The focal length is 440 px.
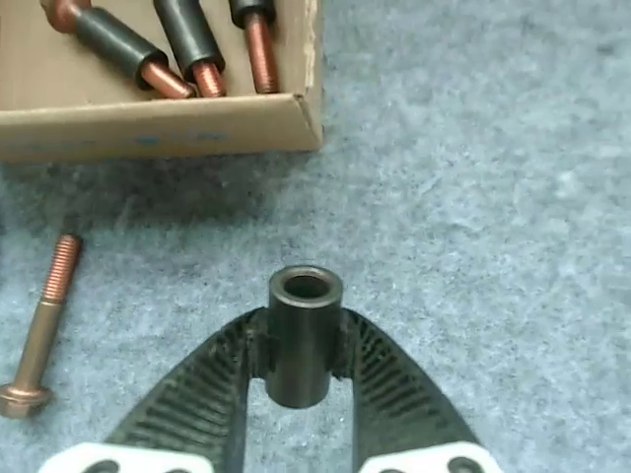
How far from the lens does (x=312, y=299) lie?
102 mm

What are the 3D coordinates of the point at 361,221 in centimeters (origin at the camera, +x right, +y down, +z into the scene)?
(1.4, -0.6, 17.6)

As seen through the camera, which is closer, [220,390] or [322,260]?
[220,390]

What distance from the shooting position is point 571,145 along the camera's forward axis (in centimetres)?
16.7

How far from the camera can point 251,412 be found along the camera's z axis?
0.576 feet

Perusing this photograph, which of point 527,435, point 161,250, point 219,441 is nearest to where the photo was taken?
point 219,441

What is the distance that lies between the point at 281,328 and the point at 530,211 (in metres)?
0.112

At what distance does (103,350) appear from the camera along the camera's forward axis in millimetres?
187

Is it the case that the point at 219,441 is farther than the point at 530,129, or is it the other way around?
the point at 530,129

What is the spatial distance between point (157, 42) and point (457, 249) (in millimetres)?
153

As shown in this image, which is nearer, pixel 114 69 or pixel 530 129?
pixel 530 129

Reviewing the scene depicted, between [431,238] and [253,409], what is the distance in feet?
0.317

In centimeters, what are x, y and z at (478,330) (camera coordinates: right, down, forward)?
(5.7, 3.5, 16.6)

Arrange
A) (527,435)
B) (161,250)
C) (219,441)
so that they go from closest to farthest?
(219,441) → (527,435) → (161,250)

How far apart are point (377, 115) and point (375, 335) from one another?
0.328 ft

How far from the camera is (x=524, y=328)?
164 mm

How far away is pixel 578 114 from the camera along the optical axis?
0.167 metres

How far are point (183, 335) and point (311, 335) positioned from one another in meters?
0.098

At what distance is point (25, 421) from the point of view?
189 millimetres

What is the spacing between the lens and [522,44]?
17.2cm

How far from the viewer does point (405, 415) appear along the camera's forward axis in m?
0.086

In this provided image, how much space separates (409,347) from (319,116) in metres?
0.095

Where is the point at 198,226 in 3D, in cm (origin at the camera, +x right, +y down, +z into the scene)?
(-5.3, -0.5, 18.5)
